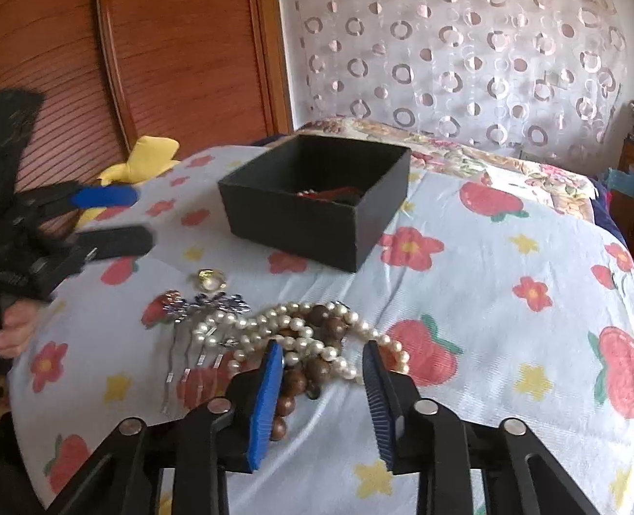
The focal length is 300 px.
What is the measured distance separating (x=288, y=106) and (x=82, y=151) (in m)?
1.858

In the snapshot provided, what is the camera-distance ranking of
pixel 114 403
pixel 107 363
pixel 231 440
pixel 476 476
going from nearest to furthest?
pixel 231 440 → pixel 476 476 → pixel 114 403 → pixel 107 363

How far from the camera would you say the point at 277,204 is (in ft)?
0.703

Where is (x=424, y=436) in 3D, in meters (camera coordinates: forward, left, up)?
(0.064, -0.028, -0.046)

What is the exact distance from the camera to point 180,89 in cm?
85.9

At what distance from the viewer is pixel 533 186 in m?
0.867

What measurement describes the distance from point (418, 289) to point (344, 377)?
0.278ft

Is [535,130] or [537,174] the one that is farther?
[535,130]

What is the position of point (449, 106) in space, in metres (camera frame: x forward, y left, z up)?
(1.656, -0.861, 1.006)

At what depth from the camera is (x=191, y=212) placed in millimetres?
322

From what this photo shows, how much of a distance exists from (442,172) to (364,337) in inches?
37.46

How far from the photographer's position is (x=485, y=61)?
133.6 cm

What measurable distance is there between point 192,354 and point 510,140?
2.106m

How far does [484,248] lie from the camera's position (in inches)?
8.90

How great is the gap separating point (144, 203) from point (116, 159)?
0.613 meters

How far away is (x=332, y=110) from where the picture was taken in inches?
82.19

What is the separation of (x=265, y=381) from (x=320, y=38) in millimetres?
2325

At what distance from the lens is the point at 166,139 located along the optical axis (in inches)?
25.87

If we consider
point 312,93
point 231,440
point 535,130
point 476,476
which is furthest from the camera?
point 312,93

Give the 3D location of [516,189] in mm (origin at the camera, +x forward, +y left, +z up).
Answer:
(854, -686, 247)

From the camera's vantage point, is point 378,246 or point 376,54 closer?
point 378,246

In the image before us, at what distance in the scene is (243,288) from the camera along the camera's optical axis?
217 millimetres

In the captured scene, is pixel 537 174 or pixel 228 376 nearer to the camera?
pixel 228 376
